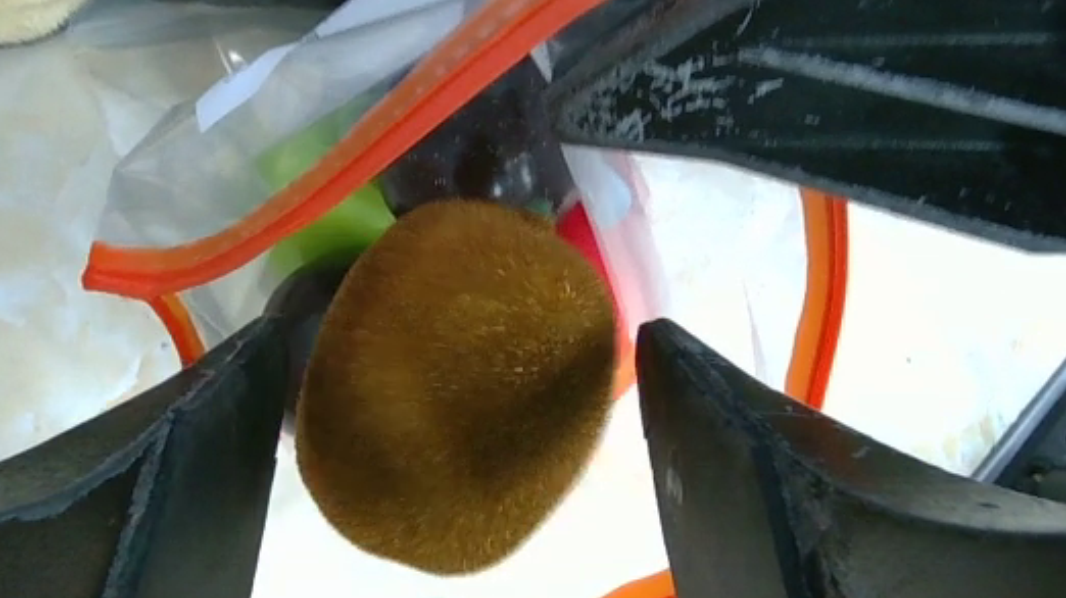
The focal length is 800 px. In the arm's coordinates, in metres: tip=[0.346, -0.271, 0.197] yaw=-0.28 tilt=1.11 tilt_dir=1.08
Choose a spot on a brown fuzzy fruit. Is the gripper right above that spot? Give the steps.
Brown fuzzy fruit: at (456, 399)
Going straight down, the gripper lands at: (464, 340)
Gap right in the picture ≈ -0.008 m
Gap up in the picture ≈ -0.011 m
Picture right, in the arm's axes = (cos(yaw), sin(yaw)) = (cos(-0.28), sin(-0.28)) = (0.961, -0.276)
Picture up, in the arm's axes = (-sin(yaw), cos(yaw)) = (0.276, 0.961)
Move = gap right · picture right + gap up · picture up = -0.008 · (0.961, -0.276) + (-0.011) · (0.276, 0.961) = (-0.011, -0.008) m
Target = tip + move = (0.346, -0.271) + (-0.011, -0.008) = (0.335, -0.279) m
Distance to move = √((-0.011)² + (-0.008)²) = 0.014 m
Lined up (within 0.02 m)? 0.014 < 0.02, so yes
